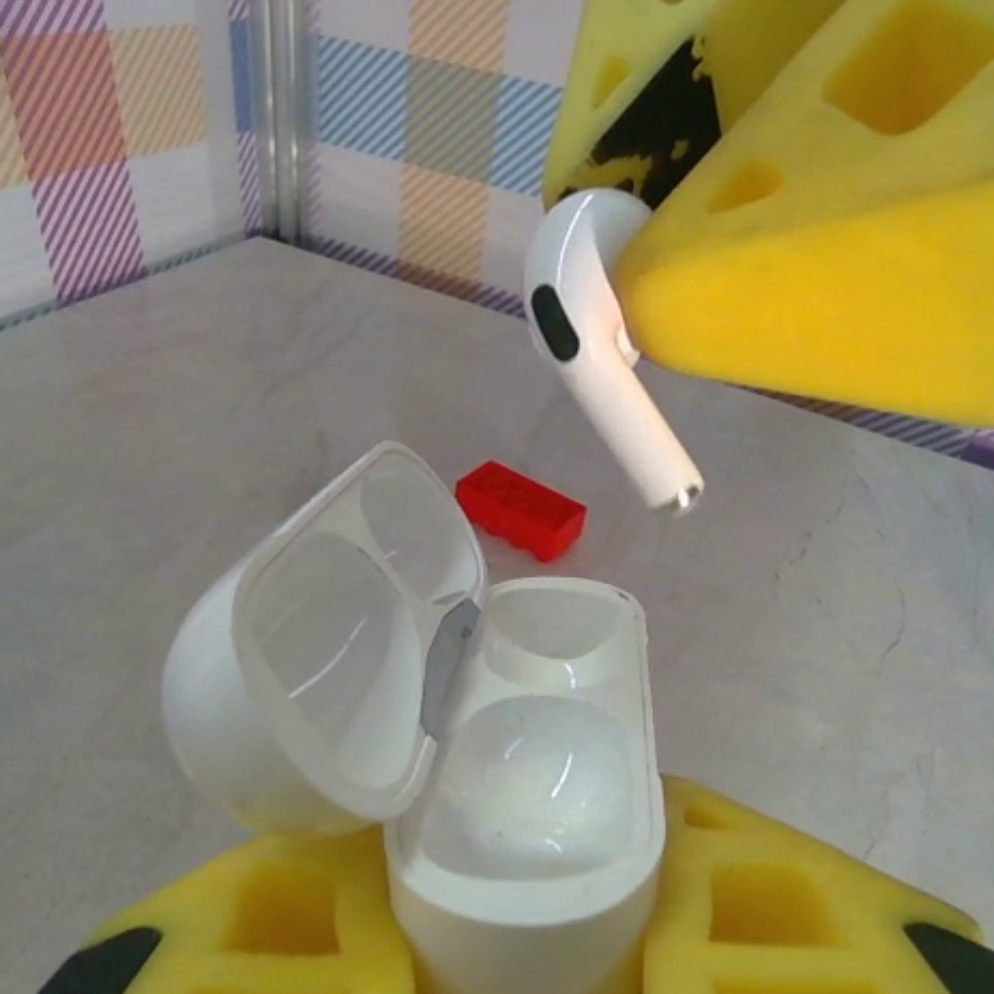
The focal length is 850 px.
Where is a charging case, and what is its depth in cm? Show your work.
Position in the image: (355, 685)
Edge pixels: (262, 542), (647, 916)
Size in pixels = sqrt((647 - 262)**2 + (916 - 542)**2) = 537 px
Physical size ~ 3.9 cm
Distance = focal length * physical size / size in pixels = 850 * 3.9 / 537 = 6.2 cm
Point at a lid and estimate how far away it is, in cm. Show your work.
Position in the image: (312, 664)
Edge pixels: (247, 554), (432, 755)
Size in pixels = sqrt((432 - 247)**2 + (755 - 554)**2) = 273 px
Physical size ~ 2.1 cm
Distance = focal length * physical size / size in pixels = 850 * 2.1 / 273 = 6.5 cm
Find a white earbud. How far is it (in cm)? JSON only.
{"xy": [589, 226], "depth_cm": 7.9}
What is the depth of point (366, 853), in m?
0.07
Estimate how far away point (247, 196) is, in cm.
78.0
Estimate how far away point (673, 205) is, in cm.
7.4
